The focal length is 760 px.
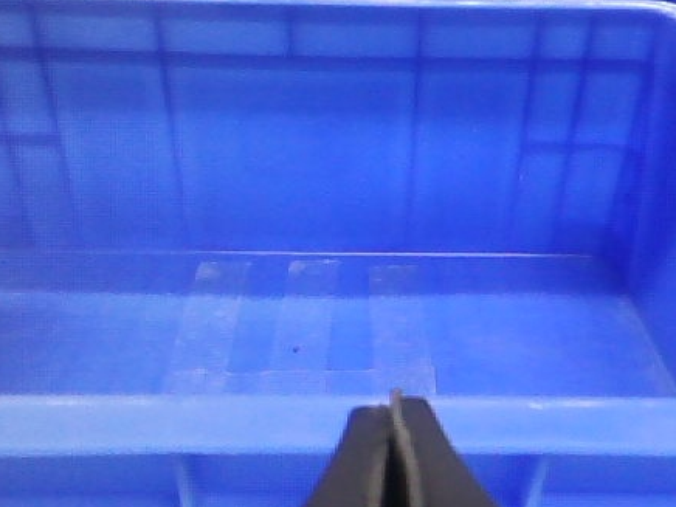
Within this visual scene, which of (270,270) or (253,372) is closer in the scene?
(253,372)

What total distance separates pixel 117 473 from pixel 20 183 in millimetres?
326

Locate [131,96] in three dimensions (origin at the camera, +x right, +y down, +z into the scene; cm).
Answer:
(-10.9, -8.3, 41.1)

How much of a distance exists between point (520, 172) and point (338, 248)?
115 millimetres

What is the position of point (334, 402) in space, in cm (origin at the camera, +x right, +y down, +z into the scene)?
(-0.1, 2.9, 14.7)

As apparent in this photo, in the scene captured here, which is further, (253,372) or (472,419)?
(253,372)

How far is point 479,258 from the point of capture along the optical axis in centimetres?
45.2

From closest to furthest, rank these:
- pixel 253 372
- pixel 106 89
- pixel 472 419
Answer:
pixel 472 419 → pixel 253 372 → pixel 106 89

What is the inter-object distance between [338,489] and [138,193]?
1.233 feet

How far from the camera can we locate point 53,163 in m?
0.434

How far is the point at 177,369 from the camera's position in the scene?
380 millimetres

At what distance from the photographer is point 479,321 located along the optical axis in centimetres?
40.5

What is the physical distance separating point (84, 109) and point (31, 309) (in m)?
0.110

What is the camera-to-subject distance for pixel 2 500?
0.160 meters

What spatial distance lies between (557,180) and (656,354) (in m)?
0.110

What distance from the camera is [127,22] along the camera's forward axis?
0.391 metres

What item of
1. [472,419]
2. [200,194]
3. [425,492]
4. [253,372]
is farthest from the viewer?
[200,194]

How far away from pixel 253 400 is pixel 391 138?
28.8 cm

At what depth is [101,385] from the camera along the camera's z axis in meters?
0.373

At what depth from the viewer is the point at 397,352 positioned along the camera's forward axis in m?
0.387

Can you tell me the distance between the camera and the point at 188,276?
442 millimetres

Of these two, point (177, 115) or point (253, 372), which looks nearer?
point (253, 372)

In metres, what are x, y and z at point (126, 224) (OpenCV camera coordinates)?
(-0.123, -0.017, 0.452)
